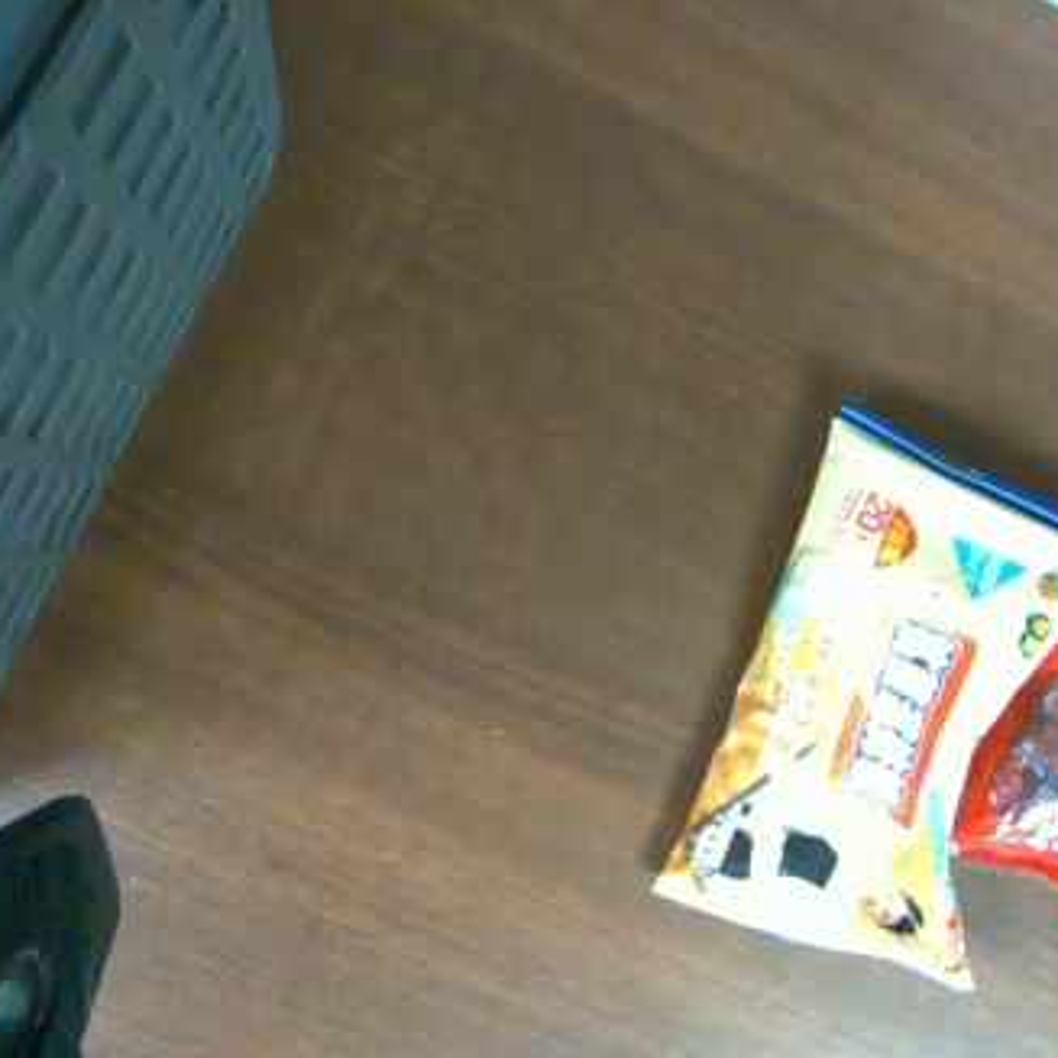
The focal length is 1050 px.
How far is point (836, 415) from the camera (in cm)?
45.7
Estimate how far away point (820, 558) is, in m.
0.446
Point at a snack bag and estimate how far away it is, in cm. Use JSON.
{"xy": [946, 571], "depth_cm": 43.3}
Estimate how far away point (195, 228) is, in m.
0.381
